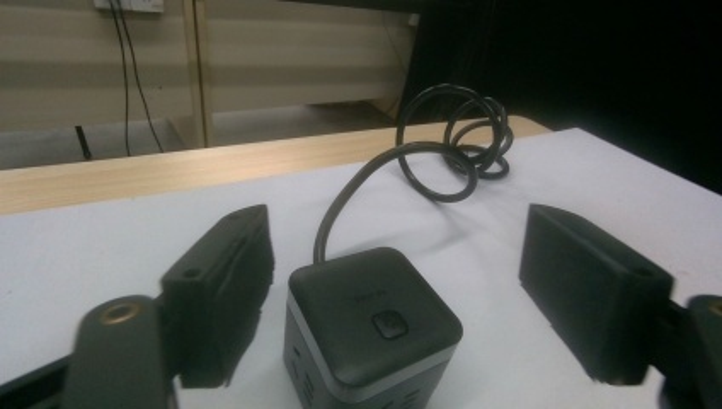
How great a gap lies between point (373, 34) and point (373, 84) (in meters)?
0.22

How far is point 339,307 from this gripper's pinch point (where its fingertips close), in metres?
0.05

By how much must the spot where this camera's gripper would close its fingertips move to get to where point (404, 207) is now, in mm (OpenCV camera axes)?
(27, -5, 201)

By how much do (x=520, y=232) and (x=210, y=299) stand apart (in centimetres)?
29.5

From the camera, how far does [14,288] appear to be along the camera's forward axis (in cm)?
19.4

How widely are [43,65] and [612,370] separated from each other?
1400 mm

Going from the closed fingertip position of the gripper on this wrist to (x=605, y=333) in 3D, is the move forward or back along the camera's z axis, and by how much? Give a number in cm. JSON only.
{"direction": "back", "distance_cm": 3.8}

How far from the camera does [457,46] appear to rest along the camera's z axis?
49.21 inches

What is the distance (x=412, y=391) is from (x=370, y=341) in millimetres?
35

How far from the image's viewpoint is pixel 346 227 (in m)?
0.28

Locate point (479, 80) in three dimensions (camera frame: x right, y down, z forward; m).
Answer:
(0.410, -0.431, 1.282)

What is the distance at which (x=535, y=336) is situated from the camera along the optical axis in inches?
8.86

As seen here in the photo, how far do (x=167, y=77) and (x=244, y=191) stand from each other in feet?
3.77

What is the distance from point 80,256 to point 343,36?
1442mm

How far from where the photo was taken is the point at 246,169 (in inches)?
14.12

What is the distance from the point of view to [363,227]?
0.927 ft

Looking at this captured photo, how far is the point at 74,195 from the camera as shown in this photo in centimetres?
29.0

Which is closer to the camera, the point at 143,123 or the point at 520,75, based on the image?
the point at 520,75

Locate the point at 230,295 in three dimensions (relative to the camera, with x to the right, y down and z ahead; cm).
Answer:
(-2.6, 1.8, 7.4)

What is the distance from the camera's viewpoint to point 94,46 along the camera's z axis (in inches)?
41.84

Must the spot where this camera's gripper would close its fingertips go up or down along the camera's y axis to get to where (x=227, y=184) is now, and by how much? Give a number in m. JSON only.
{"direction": "up", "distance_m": 0.023}

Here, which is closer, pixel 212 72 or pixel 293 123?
pixel 212 72

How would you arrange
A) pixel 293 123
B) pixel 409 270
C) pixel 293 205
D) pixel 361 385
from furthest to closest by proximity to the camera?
pixel 293 123 > pixel 293 205 > pixel 409 270 > pixel 361 385

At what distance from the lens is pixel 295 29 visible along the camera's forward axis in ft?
4.47

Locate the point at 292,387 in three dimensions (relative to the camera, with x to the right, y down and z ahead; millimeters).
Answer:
(-33, 88, 176)

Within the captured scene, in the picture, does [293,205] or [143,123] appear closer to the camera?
[293,205]

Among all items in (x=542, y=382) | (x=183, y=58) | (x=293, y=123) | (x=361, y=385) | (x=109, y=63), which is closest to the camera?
(x=361, y=385)
